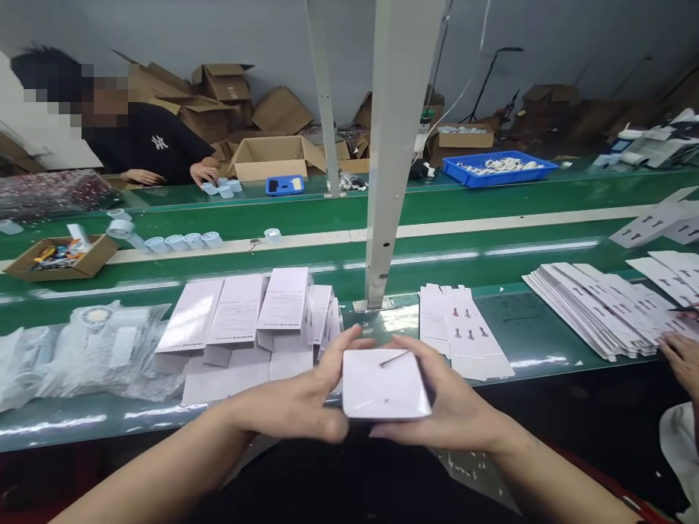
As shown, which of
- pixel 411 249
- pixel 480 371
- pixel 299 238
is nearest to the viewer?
pixel 480 371

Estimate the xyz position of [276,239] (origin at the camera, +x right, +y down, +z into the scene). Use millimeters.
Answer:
(-259, -103, 854)

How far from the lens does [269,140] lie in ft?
5.25

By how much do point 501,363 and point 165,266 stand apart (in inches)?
41.84

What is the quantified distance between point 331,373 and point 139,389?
53.5cm

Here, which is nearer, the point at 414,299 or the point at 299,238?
the point at 414,299

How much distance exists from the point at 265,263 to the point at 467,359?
0.67m

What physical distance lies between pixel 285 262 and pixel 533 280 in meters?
0.76

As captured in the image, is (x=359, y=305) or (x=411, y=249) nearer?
(x=359, y=305)

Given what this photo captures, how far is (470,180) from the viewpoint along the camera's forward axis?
1117 millimetres

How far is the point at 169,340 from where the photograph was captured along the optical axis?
1.224 ft

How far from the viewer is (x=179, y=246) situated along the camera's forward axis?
0.84 m

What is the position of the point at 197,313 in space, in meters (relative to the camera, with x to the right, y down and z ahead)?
(-0.260, 0.116, 0.410)

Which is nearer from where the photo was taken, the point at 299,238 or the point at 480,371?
the point at 480,371

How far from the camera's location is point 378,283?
19.84 inches

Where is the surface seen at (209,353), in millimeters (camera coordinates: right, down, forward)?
(-219, 189, 373)

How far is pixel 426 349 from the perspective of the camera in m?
0.24

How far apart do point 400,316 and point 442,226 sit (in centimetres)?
47.3

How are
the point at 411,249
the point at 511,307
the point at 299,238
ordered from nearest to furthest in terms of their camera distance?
the point at 511,307 → the point at 411,249 → the point at 299,238

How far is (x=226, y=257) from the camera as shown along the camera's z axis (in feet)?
2.75

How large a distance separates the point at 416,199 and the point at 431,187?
0.10 m

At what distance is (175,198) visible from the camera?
144.9 cm

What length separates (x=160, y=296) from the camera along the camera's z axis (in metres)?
0.69
